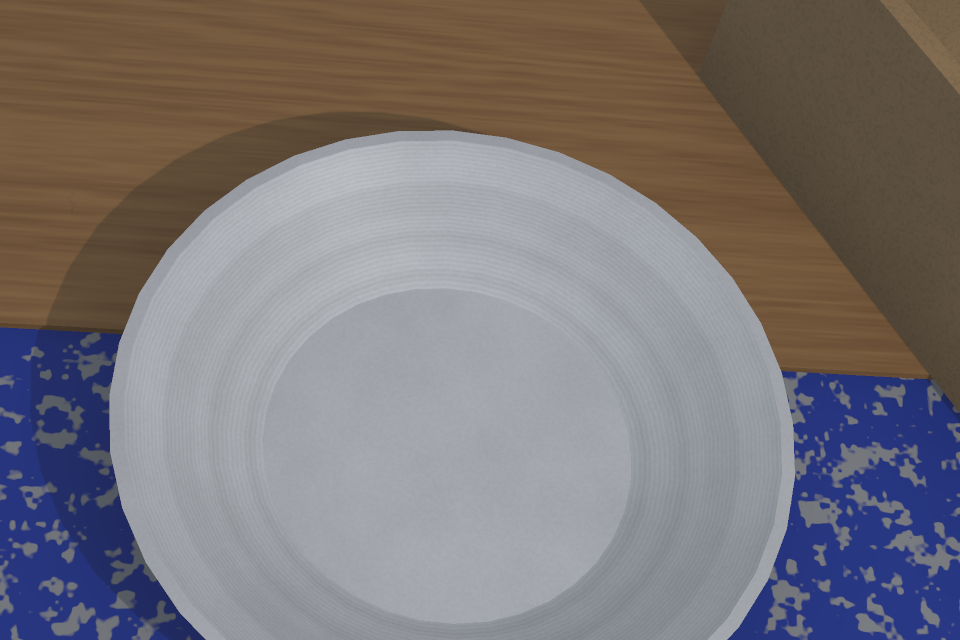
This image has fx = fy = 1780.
How far from the camera would you say the spot at (498, 233) is?
43.3 cm
What's the distance between the plate at pixel (449, 406) and the spot at (655, 564)?
6.1 cm
Work out how far the spot at (583, 316) is from the spot at (825, 20).
9.1 cm
Need depth of the plate at pixel (449, 406) from the camera.
41.5 cm
What is the distance between the camera and the spot at (825, 20)?
42.3 cm
In this picture, how far from the camera is the spot at (511, 210)?
43.3 cm
